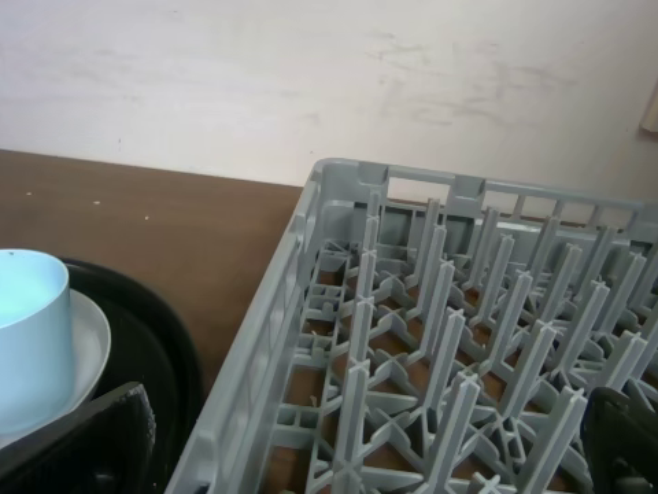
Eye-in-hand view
Q: how about point (646, 89), is it farther than 9.1 in from the camera
Return a boolean.
A: True
Q: how about point (180, 48), is it farther than 40 in from the camera
Return a boolean.
A: False
Q: how about point (265, 159), is it farther than 30 in from the camera
Return a boolean.
A: False
Q: how about point (609, 111), is it farther than 30 in from the camera
Return a boolean.
A: False
